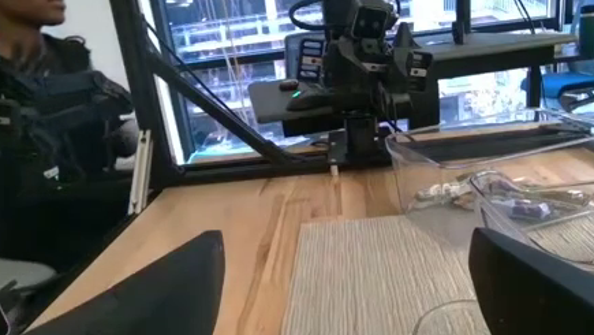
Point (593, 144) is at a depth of 69 centimeters.
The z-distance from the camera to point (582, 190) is 56 centimeters.
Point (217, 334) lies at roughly 39 centimeters from the camera.
